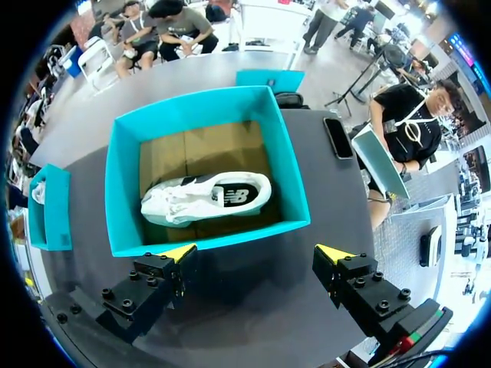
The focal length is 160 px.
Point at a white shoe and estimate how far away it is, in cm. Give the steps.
Pixel: (208, 198)
Opposite edges: (203, 176), (208, 219)
Apparent span = √((208 - 203)² + (219 - 176)²) = 43 px
True span ≈ 8.0 cm
Distance = focal length × true span / apparent span = 160 × 8.0 / 43 = 29.8 cm
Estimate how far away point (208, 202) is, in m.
0.28
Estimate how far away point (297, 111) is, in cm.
47.5
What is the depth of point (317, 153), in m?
0.45
